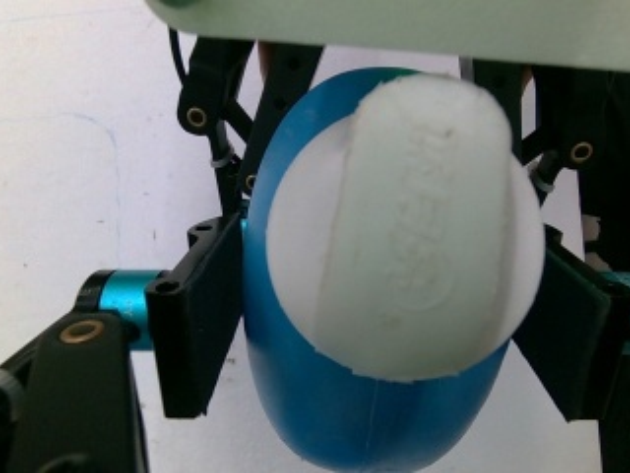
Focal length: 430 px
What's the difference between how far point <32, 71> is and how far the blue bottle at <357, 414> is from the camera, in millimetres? It's 220 mm deeper.
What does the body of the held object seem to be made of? Smooth plastic
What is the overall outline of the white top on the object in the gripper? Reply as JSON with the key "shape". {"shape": "rounded"}
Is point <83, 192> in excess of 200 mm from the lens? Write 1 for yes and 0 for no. 1
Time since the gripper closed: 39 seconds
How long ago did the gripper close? The gripper closed 39 seconds ago.
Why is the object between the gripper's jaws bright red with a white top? The object between the jaws is blue, not red, though its top is white.
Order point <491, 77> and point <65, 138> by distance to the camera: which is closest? It's point <491, 77>.
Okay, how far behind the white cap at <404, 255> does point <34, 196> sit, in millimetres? Close to 238 mm.
